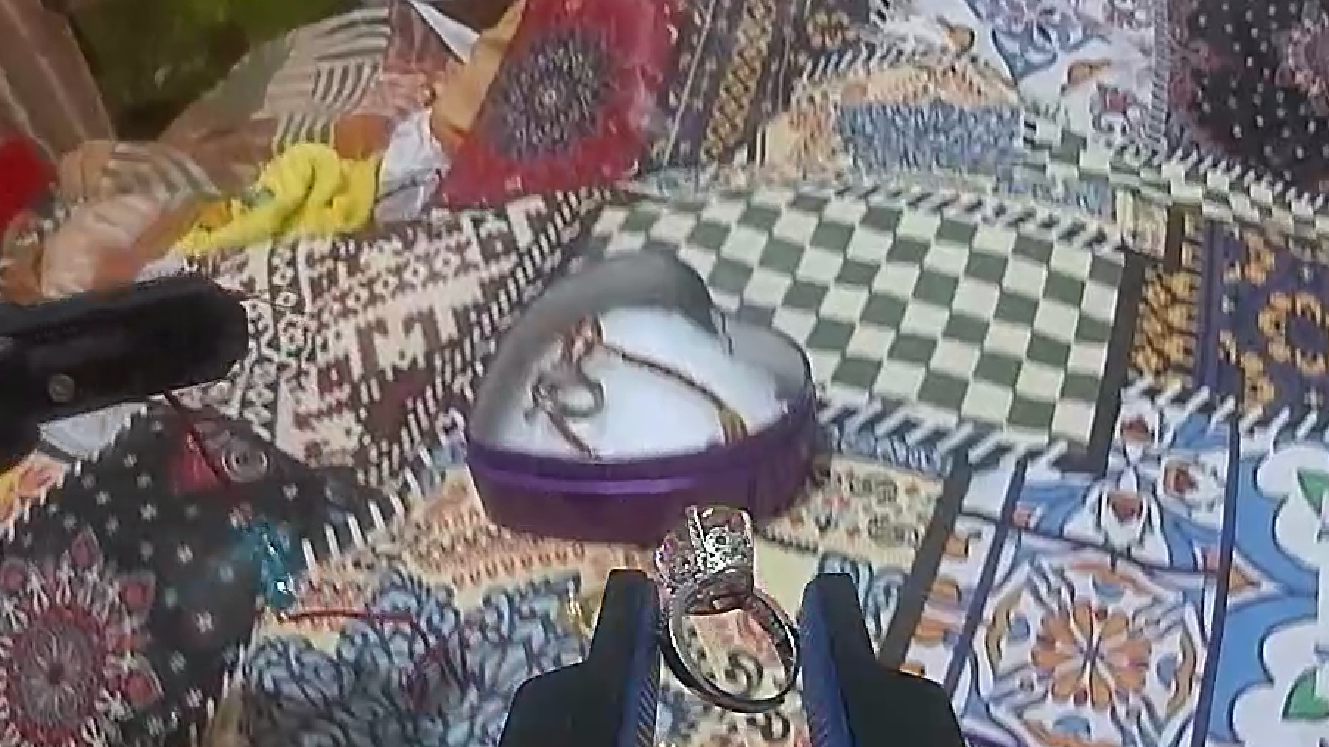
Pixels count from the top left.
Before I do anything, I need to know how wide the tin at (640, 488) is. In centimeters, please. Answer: about 9.8 centimeters
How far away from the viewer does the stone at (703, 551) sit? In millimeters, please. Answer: about 157 millimeters
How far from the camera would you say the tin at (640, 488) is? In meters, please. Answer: about 0.243 meters
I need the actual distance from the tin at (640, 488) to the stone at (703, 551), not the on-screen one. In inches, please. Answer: about 3.5 inches
